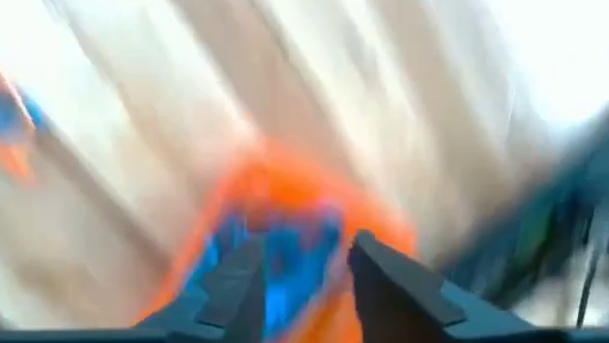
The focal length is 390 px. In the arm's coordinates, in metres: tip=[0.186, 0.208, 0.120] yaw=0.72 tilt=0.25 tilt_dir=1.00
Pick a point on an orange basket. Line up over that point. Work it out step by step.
Orange basket: pixel (276, 181)
Going straight down, the gripper lands at: (243, 151)
Error right in the picture ≈ 0.019 m
Error up in the picture ≈ -0.018 m
Picture right, in the arm's axes = (cos(yaw), sin(yaw)) = (cos(0.72), sin(0.72)) = (0.752, 0.659)
Picture up, in the arm's axes = (-sin(yaw), cos(yaw)) = (-0.659, 0.752)
Move = error right × picture right + error up × picture up = 0.019 × (0.752, 0.659) + (-0.018) × (-0.659, 0.752) = (0.026, -0.001) m
Goal = tip + move = (0.186, 0.208) + (0.026, -0.001) = (0.212, 0.207) m
Length of the move = √(0.026² + (-0.001)²) = 0.026 m
Lined up to begin with (within 0.02 m)? 0.026 ≥ 0.02, so no
